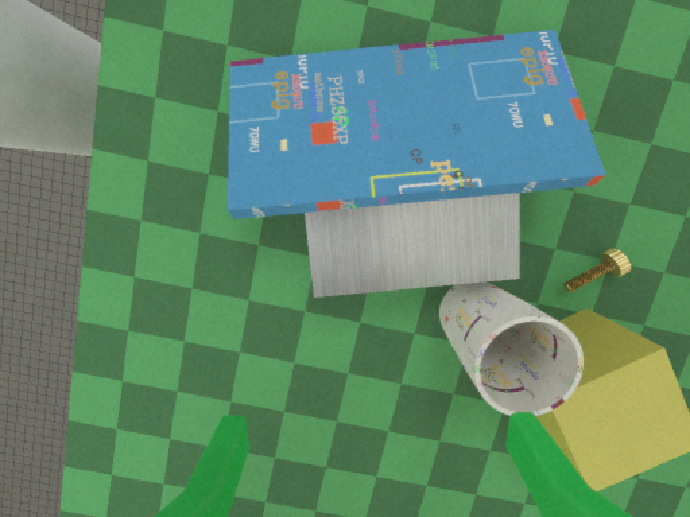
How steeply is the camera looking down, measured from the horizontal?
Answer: 79 deg.
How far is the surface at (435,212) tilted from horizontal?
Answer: 0 deg.
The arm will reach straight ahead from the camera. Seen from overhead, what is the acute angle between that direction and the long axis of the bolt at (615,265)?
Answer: 62 deg.
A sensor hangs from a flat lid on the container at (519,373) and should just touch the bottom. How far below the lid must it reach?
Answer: 6.2 centimeters.
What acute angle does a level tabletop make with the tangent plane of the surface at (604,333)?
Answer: 90 deg.
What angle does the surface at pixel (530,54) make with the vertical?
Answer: 60 deg.
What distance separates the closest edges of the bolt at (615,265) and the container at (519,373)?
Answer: 3.0 centimeters.
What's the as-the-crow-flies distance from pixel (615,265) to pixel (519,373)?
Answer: 7.9 centimeters.
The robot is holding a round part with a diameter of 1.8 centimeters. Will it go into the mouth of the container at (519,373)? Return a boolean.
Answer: True
